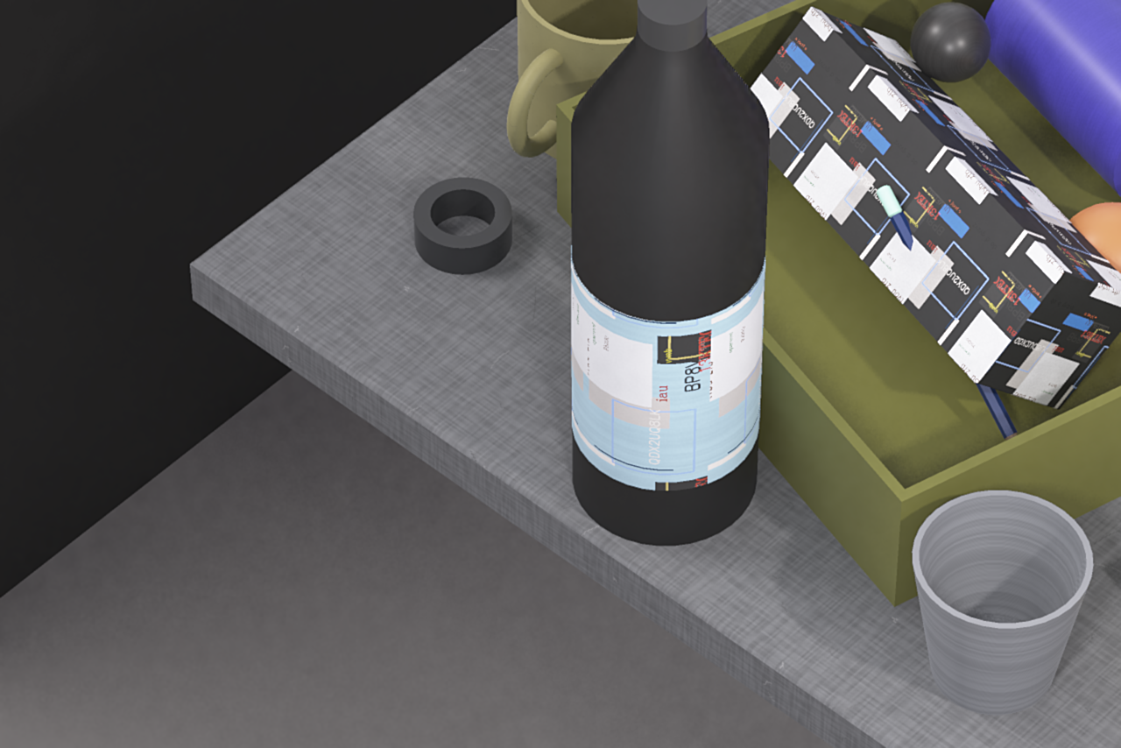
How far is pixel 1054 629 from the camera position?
89.21 inches

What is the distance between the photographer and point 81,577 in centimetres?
315.9

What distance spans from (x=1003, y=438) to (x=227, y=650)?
82.1cm

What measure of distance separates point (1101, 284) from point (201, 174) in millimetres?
841

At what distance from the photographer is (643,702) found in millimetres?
3091

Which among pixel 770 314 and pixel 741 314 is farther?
pixel 770 314

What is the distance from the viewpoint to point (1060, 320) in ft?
7.815

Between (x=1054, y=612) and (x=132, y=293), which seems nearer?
(x=1054, y=612)

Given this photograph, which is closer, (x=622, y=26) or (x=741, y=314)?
(x=741, y=314)

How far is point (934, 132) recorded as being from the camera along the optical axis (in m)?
2.427

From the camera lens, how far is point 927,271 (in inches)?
94.83

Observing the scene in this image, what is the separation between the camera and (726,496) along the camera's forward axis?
2.375m

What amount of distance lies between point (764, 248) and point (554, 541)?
0.689ft

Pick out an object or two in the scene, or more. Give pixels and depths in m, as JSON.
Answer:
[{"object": "box", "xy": [955, 203], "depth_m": 2.406}]

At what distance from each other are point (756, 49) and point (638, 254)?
310mm

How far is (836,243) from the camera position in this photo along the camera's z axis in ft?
8.244

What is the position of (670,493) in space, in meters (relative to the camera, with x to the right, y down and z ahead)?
(0.051, 0.055, 2.358)

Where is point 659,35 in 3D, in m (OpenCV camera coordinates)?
(0.043, -0.145, 2.180)
